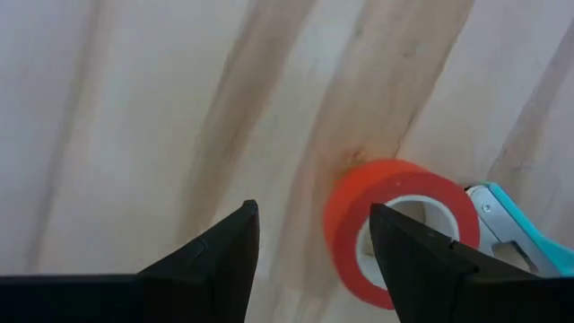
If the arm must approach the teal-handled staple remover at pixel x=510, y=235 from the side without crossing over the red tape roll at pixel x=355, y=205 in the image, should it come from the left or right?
right

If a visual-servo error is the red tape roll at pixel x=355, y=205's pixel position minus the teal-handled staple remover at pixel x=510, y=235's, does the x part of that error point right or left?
left

